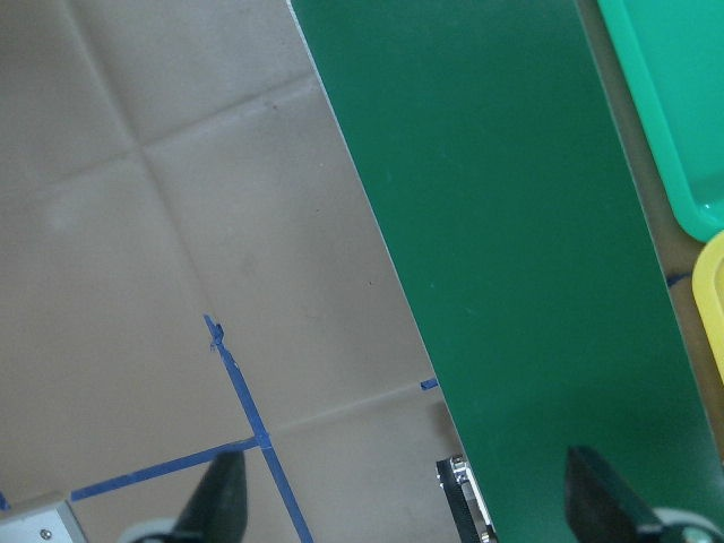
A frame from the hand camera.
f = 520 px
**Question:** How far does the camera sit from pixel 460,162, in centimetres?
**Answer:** Looks like 31 centimetres.

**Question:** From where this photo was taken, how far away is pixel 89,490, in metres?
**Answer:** Close to 0.45 metres.

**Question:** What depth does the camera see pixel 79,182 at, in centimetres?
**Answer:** I'd estimate 40 centimetres.

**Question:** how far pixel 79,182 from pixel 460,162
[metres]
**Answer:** Just about 0.29 metres.

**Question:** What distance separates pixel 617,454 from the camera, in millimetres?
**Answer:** Pixel 617,454 sits about 330 millimetres away.

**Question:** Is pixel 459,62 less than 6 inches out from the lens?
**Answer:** No

